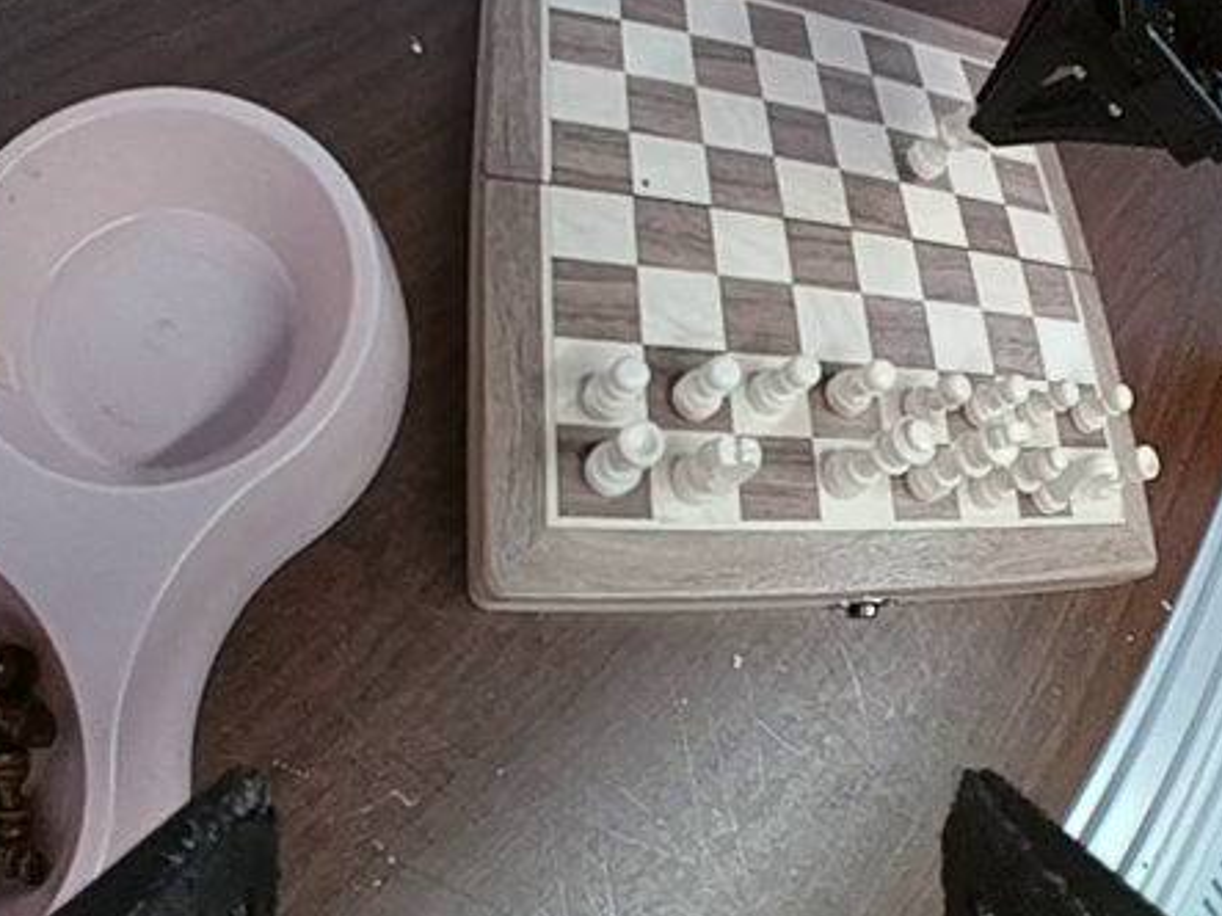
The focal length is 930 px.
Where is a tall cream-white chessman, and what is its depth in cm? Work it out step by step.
Location: (630, 451)
Edge pixels: (593, 489), (656, 426)
Size in pixels = √((656 - 593)² + (489 - 426)²) = 89 px
True size ≈ 2.8 cm
Depth = focal length × true size / size in pixels = 930 × 2.8 / 89 = 29.3 cm
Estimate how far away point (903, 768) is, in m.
0.303
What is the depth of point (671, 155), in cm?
34.7
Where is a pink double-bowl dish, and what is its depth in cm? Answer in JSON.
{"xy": [62, 429], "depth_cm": 25.1}
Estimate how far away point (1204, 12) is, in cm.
24.1
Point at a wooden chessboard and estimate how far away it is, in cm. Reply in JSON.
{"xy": [699, 125], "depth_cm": 35.7}
